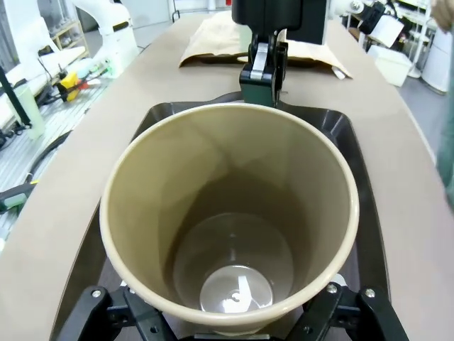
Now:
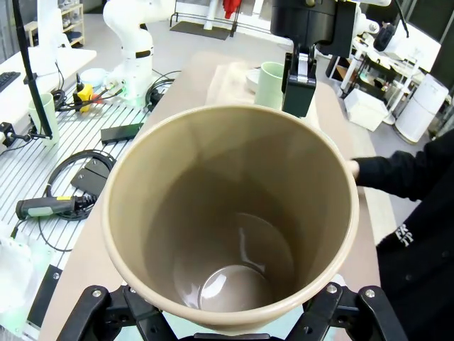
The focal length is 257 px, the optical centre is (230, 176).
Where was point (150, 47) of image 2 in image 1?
[127, 18]
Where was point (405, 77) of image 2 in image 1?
[420, 25]
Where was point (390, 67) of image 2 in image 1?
[402, 17]
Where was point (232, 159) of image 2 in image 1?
moved
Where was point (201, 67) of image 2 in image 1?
[186, 25]
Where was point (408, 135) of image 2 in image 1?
[437, 85]
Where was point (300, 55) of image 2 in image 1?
moved
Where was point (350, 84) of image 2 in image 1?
[366, 43]
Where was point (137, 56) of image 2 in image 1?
[115, 30]
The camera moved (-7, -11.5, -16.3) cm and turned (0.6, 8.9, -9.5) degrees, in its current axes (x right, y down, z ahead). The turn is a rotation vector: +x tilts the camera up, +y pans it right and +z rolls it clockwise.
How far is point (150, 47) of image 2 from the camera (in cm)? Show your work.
Match in image 1: (127, 18)
Lens distortion: too large to triangulate
Depth by eye: about 80.6 cm
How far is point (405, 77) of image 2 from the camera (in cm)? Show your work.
Match in image 1: (420, 25)
Lens distortion: too large to triangulate
Depth by eye: about 238.9 cm
